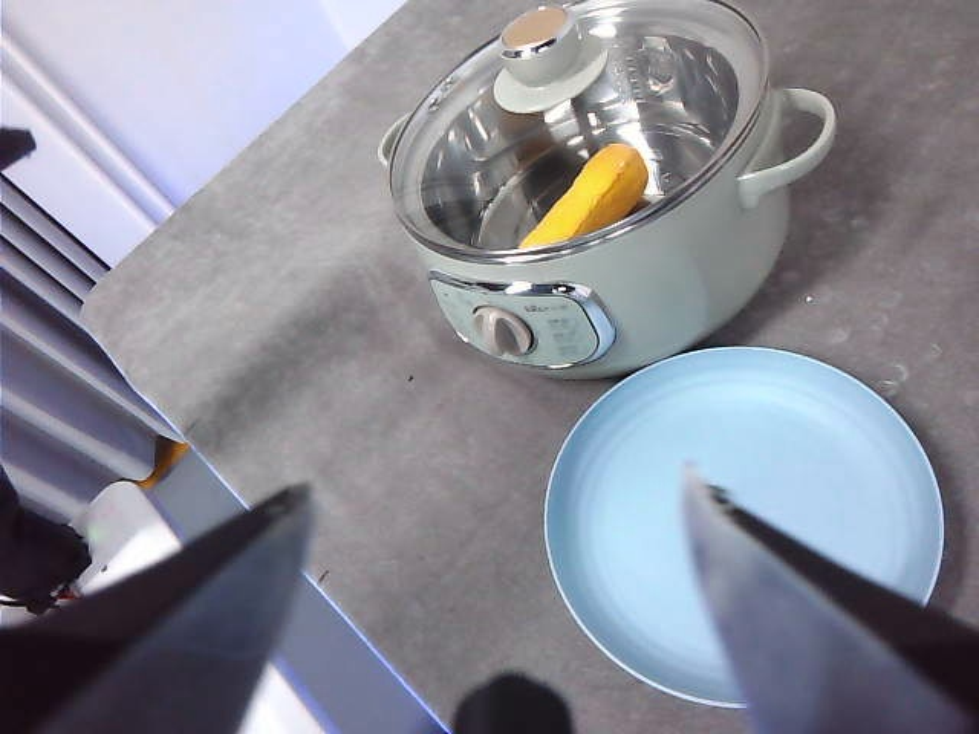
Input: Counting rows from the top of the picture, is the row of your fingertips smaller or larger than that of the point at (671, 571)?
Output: smaller
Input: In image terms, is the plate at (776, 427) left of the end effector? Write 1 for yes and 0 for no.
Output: 0
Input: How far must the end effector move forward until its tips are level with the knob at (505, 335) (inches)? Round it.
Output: 11 in
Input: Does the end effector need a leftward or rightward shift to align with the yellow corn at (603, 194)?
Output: right
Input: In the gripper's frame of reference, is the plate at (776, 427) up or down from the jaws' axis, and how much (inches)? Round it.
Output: 4 in down
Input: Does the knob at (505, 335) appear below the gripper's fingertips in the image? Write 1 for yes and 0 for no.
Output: 0
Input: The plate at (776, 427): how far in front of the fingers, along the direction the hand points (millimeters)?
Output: 248 mm
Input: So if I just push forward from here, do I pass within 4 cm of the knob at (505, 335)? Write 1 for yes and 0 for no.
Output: 0
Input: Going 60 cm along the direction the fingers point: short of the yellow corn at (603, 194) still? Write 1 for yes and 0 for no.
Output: 0
